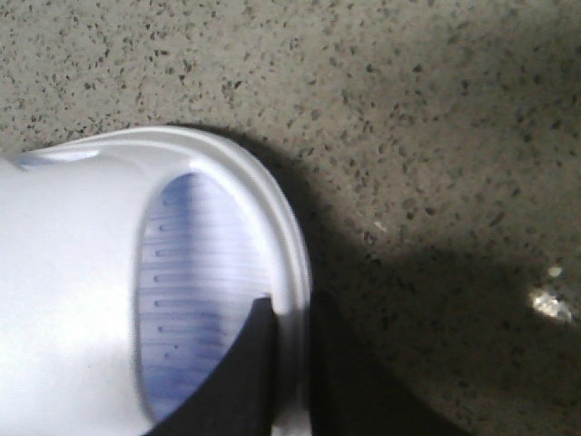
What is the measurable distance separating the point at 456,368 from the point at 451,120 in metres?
0.069

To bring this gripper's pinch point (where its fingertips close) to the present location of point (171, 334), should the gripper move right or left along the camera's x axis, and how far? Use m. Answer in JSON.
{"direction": "left", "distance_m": 0.038}

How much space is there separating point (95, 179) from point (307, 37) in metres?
0.080

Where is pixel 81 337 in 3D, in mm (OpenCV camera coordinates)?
(-59, 36, 125)

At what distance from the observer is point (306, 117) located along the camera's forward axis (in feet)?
0.469

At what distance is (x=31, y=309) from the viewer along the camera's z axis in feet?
0.436

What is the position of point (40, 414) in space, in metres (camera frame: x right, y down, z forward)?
(-0.074, 0.060, 0.130)

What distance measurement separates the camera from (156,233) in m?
0.136

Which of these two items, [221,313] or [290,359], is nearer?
[290,359]

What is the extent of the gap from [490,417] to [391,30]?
0.370ft

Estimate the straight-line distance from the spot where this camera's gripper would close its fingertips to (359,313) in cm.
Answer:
2.6

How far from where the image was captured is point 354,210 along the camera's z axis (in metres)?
0.136

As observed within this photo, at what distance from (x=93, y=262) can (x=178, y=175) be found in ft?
0.114

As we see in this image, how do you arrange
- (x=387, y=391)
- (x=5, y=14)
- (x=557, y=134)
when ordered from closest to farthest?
(x=387, y=391) → (x=557, y=134) → (x=5, y=14)

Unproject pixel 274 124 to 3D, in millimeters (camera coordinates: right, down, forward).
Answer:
(-6, -28, 147)

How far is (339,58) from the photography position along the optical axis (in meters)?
0.139

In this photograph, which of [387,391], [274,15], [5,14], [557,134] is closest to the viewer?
[387,391]

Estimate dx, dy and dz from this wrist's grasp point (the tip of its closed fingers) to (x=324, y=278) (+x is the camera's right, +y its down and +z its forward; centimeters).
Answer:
(0.9, -1.0, 2.2)

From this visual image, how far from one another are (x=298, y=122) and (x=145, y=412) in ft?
0.311

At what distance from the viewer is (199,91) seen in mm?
158

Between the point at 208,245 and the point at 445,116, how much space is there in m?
0.078

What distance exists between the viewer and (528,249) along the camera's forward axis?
4.67 inches

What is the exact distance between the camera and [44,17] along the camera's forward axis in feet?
0.615

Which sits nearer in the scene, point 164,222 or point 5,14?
point 164,222

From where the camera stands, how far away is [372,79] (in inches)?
5.32

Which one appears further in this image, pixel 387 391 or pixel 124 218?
pixel 124 218

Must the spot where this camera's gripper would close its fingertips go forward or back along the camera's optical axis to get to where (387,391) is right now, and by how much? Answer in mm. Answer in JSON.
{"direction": "back", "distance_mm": 46}
